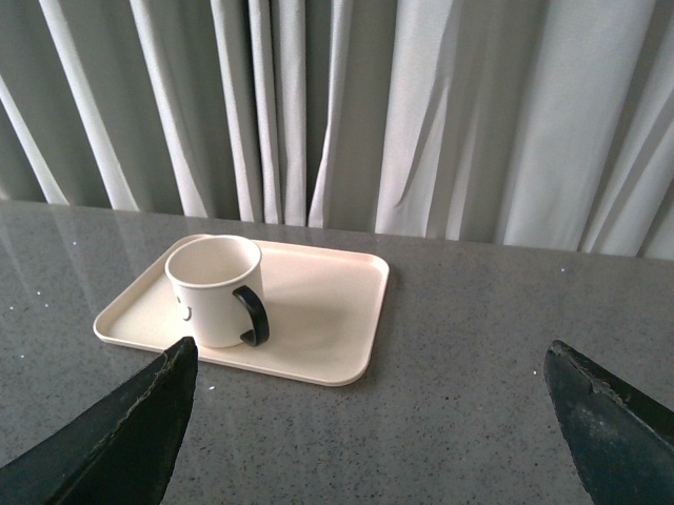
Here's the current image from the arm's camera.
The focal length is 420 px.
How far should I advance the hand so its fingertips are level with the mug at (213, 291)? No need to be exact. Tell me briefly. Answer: Around 24 cm forward.
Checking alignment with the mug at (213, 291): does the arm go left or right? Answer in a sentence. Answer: The answer is left.
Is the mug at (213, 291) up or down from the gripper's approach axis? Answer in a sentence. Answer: The gripper should go down.
